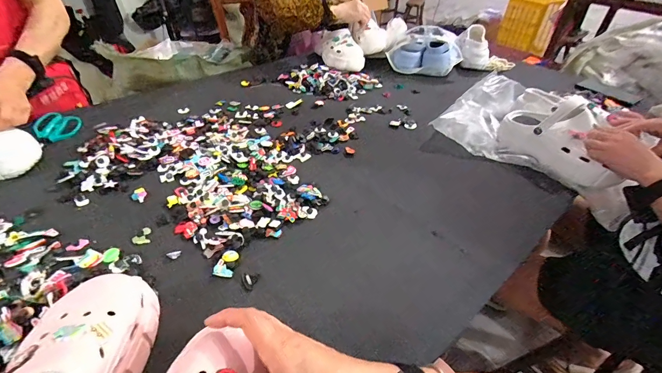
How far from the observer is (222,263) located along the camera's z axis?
1.589ft

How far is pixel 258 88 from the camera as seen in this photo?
972 millimetres

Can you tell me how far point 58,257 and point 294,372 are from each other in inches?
17.06

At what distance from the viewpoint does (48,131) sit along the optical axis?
719 millimetres

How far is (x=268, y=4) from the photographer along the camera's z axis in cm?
97.0

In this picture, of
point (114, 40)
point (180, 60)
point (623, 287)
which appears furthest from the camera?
point (114, 40)

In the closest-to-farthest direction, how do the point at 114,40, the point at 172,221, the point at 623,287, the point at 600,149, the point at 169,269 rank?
the point at 169,269 < the point at 172,221 < the point at 600,149 < the point at 623,287 < the point at 114,40

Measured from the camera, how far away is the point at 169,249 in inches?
20.22

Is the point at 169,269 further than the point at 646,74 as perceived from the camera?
No

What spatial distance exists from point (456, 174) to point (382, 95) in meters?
0.337

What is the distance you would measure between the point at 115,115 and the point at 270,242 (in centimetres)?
59.9

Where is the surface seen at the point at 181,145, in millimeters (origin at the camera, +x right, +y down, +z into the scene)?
(-327, -89, 713)

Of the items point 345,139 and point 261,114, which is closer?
point 345,139

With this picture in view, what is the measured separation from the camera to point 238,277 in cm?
47.7

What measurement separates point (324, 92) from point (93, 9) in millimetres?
2207

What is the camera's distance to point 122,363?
1.105 ft

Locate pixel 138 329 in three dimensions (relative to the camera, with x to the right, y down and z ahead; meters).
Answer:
(-0.214, 0.159, 0.363)

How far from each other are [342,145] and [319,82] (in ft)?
1.035

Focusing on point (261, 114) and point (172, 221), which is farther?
point (261, 114)

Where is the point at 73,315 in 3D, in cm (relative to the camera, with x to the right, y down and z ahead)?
(-26.9, 13.4, 34.0)

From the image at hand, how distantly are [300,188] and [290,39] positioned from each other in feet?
2.802

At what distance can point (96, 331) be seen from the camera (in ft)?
1.043

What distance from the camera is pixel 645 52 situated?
4.289 ft
